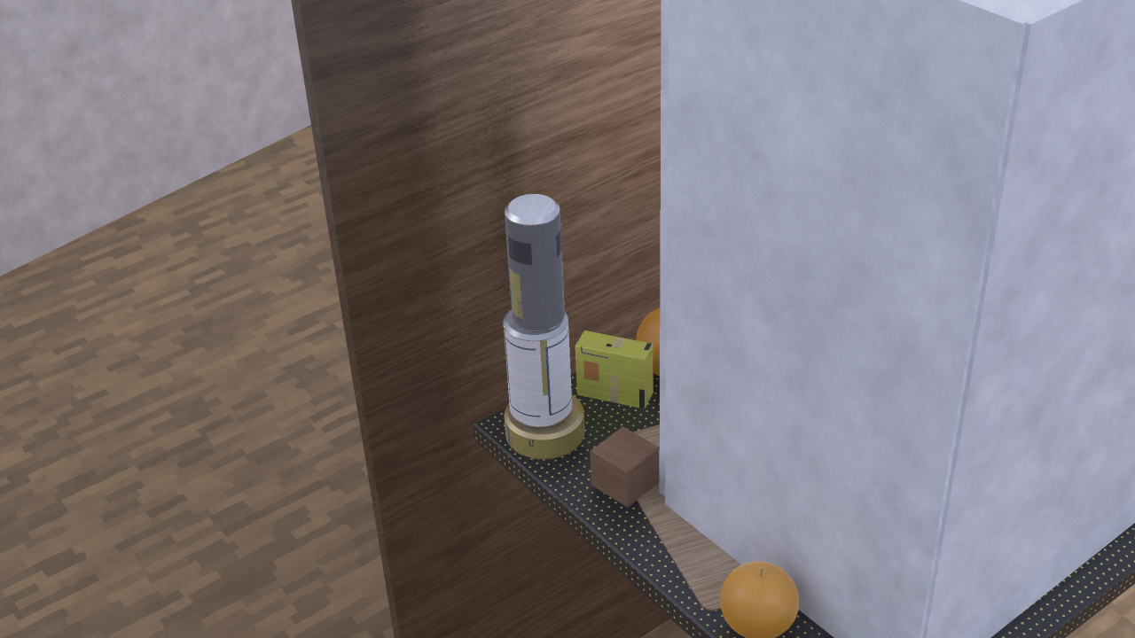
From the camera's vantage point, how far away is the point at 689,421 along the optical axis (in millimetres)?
1341

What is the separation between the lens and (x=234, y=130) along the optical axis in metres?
3.780

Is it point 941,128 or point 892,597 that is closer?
point 941,128

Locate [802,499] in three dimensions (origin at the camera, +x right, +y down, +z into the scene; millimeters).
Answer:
(205, 158, 1247)

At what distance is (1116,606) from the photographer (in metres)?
2.473

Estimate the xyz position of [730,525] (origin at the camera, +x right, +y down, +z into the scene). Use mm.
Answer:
(155, 197, 1358)

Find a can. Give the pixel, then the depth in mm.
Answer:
(535, 262), 1368 mm

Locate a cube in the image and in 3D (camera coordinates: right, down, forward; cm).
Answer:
[625, 466], at (5.8, 14.7, 141.5)

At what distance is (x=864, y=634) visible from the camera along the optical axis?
4.119 feet

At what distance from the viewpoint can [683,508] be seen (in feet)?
4.645

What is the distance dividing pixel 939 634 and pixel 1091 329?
29.1 centimetres

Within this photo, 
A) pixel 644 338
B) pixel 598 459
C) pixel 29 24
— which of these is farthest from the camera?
pixel 29 24

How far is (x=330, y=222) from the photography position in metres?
1.638

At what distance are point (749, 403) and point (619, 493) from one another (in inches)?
9.31

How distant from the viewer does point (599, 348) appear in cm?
154.0

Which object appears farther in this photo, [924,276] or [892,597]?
[892,597]

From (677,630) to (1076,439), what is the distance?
4.446ft

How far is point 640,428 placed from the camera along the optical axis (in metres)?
1.539

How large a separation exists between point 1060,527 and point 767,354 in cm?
32.2
